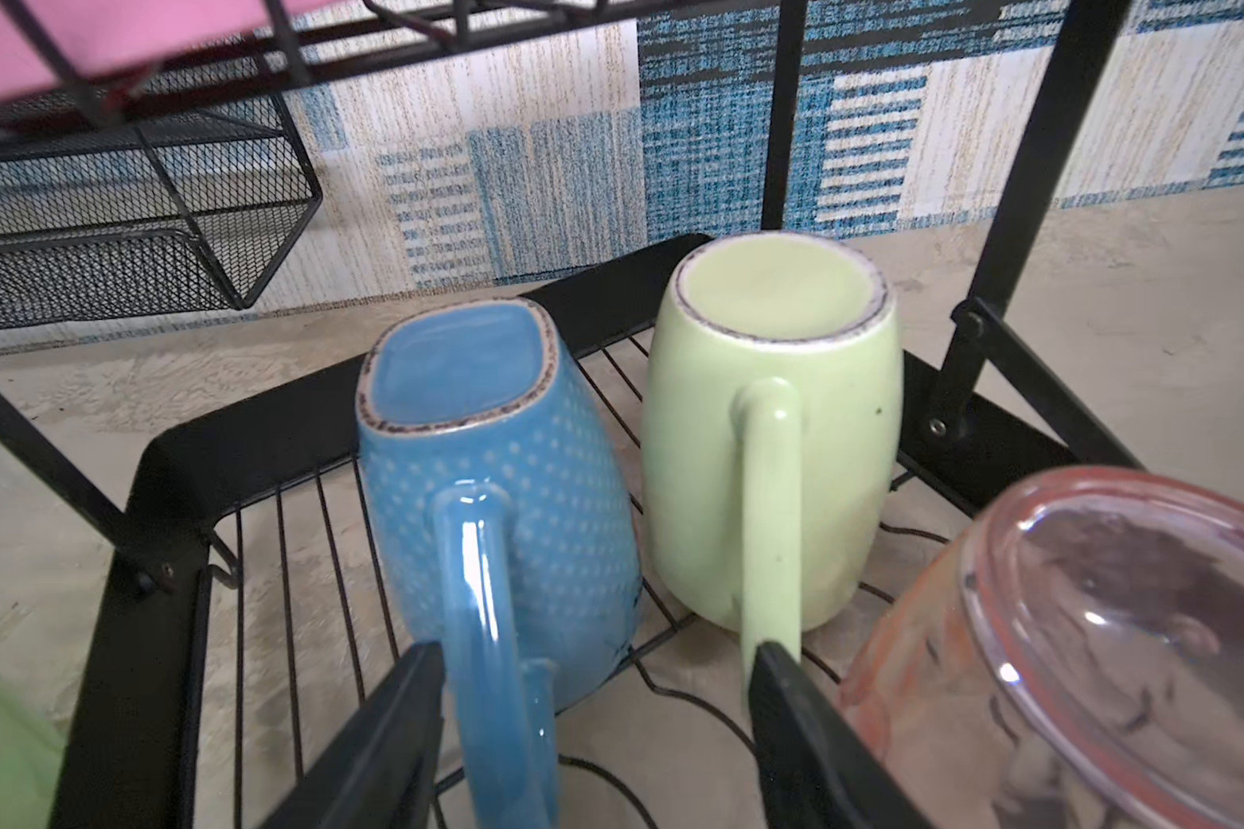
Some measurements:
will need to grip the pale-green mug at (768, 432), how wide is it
0.070 m
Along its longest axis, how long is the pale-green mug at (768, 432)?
0.112 m
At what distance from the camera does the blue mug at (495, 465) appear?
0.119 m
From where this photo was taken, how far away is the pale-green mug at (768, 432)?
0.129 m
